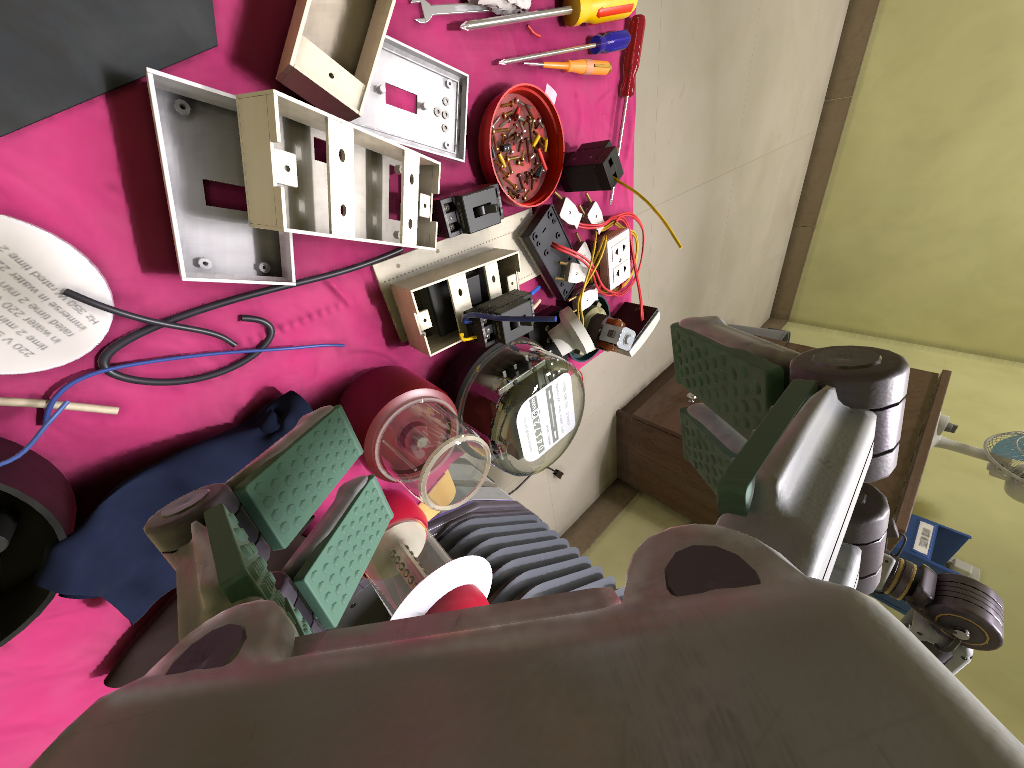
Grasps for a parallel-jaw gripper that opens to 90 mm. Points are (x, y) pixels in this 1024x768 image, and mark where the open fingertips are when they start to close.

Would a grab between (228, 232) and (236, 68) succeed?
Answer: No

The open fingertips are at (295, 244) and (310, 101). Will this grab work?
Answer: Yes

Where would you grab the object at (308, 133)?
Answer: [[356, 118], [357, 254]]

